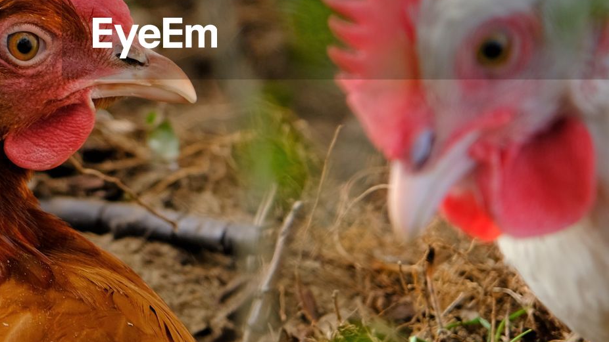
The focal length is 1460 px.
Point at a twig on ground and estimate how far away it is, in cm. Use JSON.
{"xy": [155, 225], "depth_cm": 48.6}
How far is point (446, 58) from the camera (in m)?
0.294
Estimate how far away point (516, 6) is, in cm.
29.4
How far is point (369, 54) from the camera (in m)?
0.300
